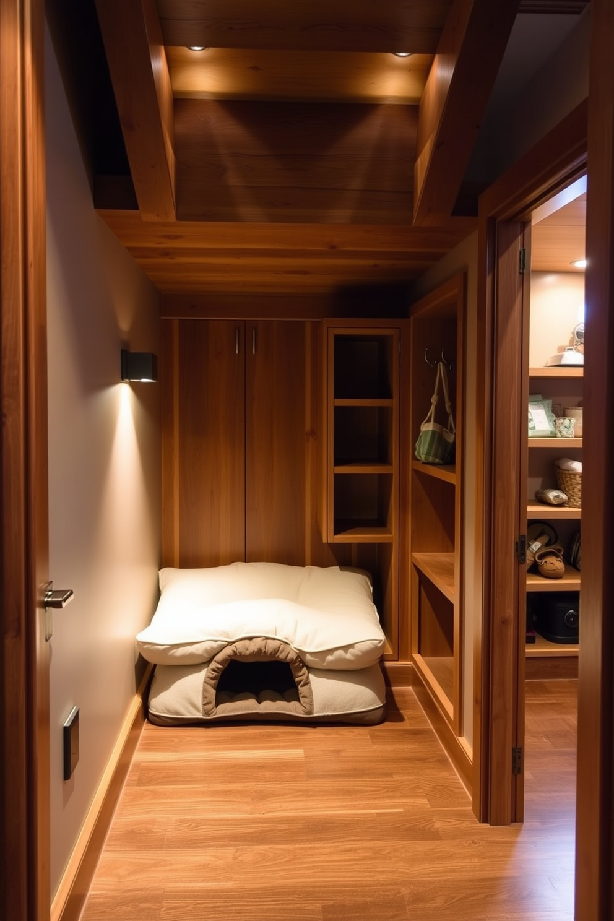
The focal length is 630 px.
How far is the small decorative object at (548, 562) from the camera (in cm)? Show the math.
Edges: (553, 544), (553, 579)
Real size ≈ 19.2 cm
Size in pixels = 579 − 544 = 35 px
Depth = focal length × real size / size in pixels = 630 × 19.2 / 35 = 345.6 cm
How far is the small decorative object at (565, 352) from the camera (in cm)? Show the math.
Edges: (581, 321), (581, 366)
Real size ≈ 25.8 cm
Size in pixels = 366 − 321 = 45 px
Depth = focal length × real size / size in pixels = 630 × 25.8 / 45 = 361.2 cm
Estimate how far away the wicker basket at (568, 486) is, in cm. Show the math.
Edges: (569, 458), (568, 506)
Real size ≈ 26.8 cm
Size in pixels = √((569 − 568)² + (506 − 458)²) = 48 px
Depth = focal length × real size / size in pixels = 630 × 26.8 / 48 = 351.8 cm
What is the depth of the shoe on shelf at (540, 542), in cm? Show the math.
Edges: (531, 521), (530, 570)
Real size ≈ 28.6 cm
Size in pixels = √((531 − 530)² + (570 − 521)²) = 49 px
Depth = focal length × real size / size in pixels = 630 × 28.6 / 49 = 367.7 cm
